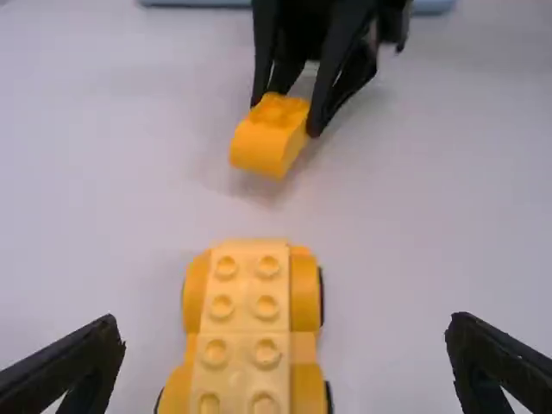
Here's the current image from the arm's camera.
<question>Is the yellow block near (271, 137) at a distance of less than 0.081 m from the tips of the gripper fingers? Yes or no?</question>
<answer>no</answer>
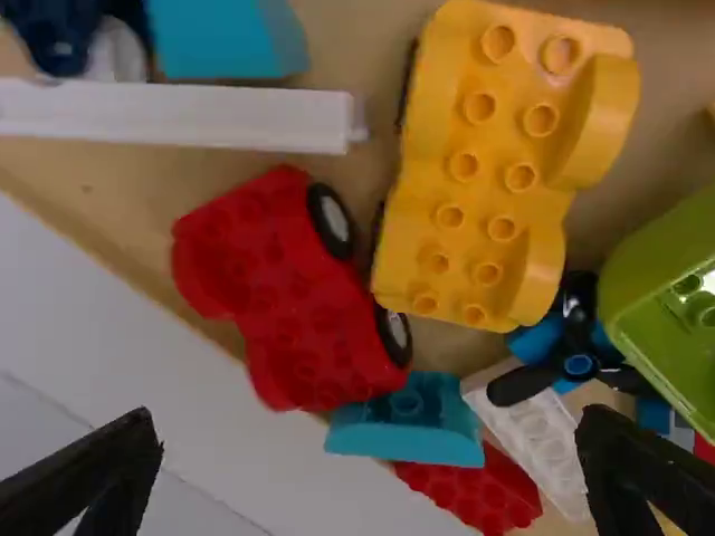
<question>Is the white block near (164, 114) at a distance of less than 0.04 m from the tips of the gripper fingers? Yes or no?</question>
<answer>no</answer>
